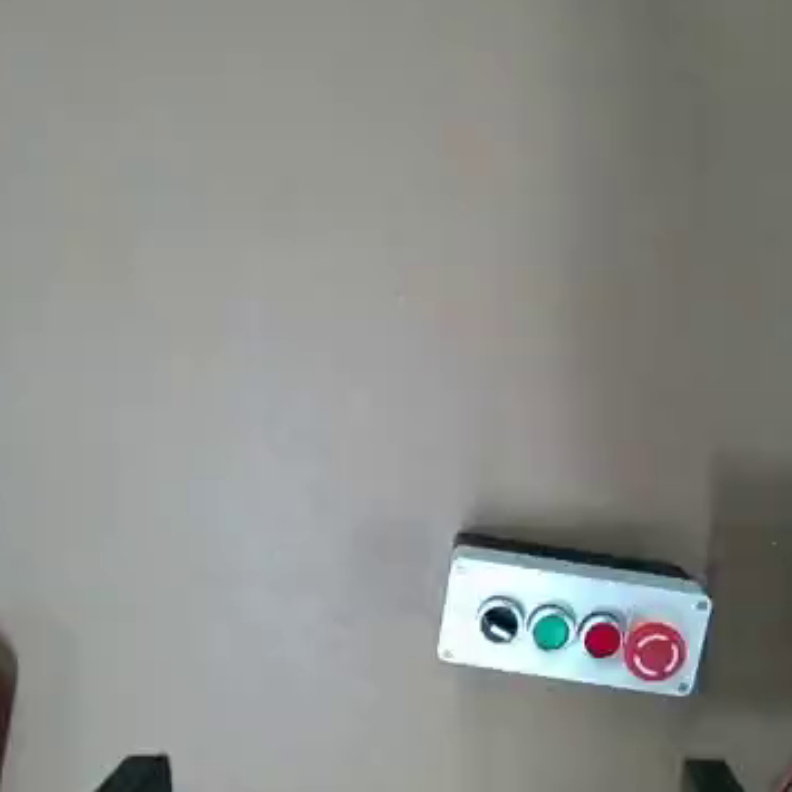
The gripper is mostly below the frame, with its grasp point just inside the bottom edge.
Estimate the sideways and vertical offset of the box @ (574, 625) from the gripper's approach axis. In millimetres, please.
62 to the right; 85 down
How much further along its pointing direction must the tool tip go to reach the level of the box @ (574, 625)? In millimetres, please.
390
